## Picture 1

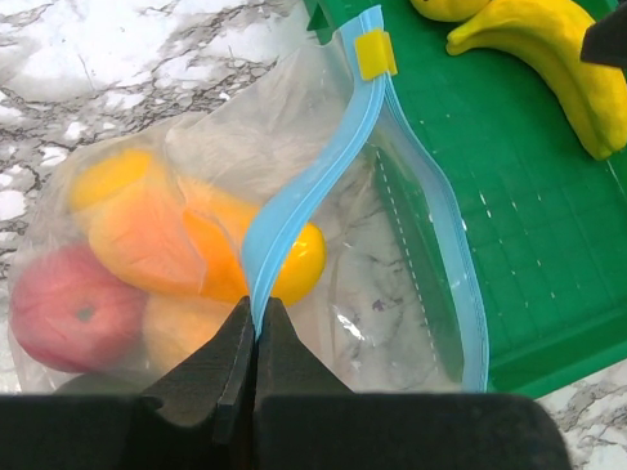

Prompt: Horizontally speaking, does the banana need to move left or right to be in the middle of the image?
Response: left

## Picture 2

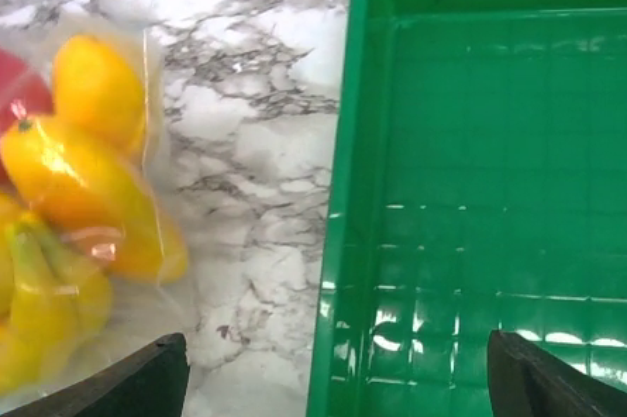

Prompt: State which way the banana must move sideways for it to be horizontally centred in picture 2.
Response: right

